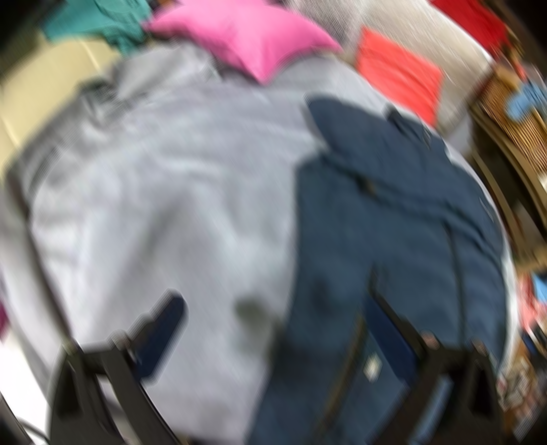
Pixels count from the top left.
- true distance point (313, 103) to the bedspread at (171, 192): 0.27m
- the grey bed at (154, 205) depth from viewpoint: 0.18m
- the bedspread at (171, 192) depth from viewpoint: 0.19m
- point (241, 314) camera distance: 0.15m
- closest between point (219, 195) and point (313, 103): Point (219, 195)
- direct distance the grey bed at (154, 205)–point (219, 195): 0.07m
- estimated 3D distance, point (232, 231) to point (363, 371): 0.16m
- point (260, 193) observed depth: 0.20m
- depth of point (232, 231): 0.18m
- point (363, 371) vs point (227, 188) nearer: Point (363, 371)
